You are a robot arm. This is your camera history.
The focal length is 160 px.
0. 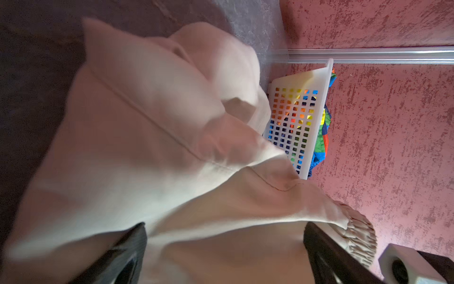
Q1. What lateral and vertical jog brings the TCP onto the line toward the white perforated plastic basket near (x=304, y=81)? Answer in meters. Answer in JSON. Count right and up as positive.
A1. {"right_m": 0.146, "up_m": 0.049}

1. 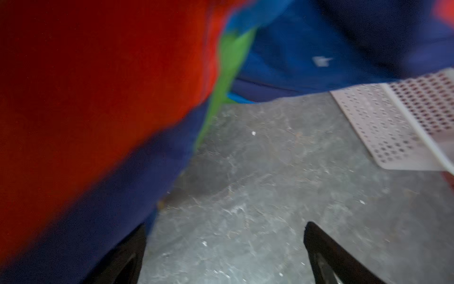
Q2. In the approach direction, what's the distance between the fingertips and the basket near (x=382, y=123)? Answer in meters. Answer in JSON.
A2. {"answer_m": 0.228}

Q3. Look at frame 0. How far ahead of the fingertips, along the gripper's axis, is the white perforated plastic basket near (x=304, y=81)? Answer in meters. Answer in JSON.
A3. {"answer_m": 0.238}

